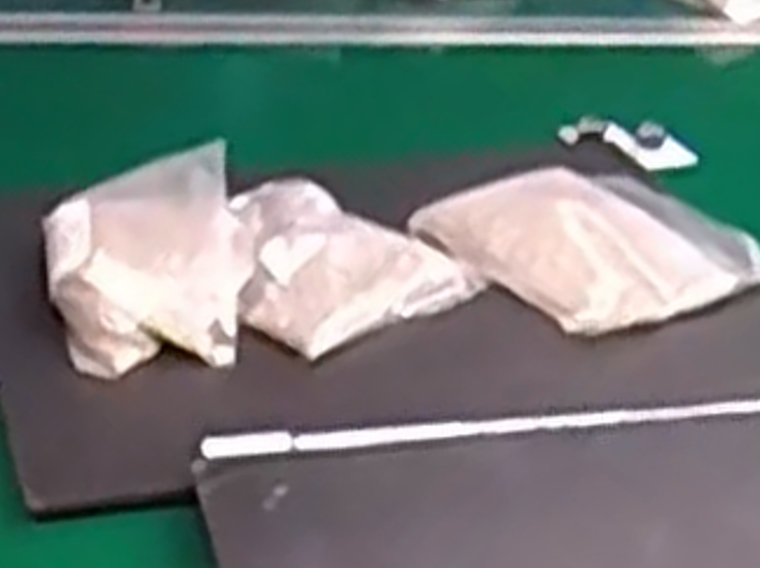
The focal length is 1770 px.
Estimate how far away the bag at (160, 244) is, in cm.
106.3
